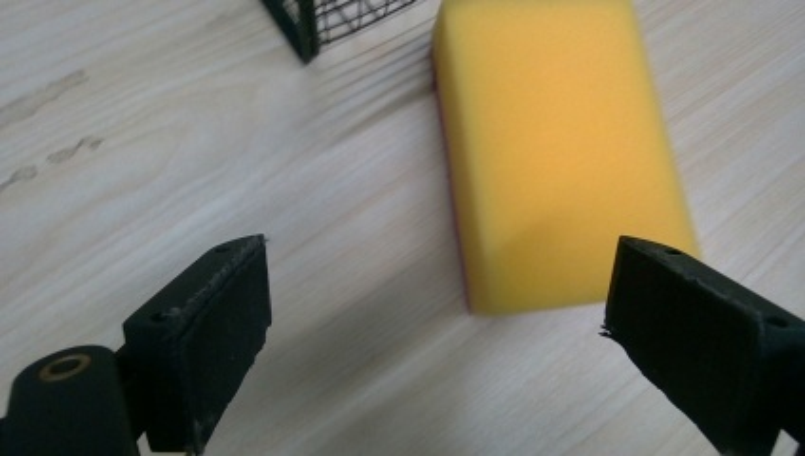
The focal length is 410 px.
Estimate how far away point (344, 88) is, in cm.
16.1
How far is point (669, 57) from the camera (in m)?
0.179
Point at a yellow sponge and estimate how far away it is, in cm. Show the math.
Pixel: (561, 151)
Endpoints: (448, 162), (664, 130)
Apparent size = sqrt((664 - 448)^2 + (162 - 130)^2) = 218 px
Physical size ≈ 7.4 cm
Distance = focal length * physical size / apparent size = 410 * 7.4 / 218 = 13.9 cm
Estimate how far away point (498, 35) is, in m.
0.140
